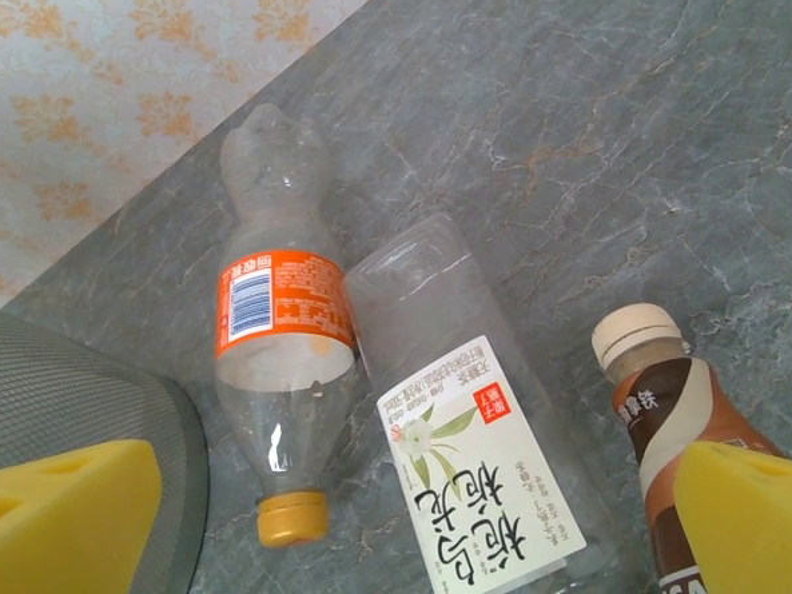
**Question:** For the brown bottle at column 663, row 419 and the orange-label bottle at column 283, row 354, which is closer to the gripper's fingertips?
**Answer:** The brown bottle

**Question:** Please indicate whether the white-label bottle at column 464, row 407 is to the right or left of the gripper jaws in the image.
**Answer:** Right

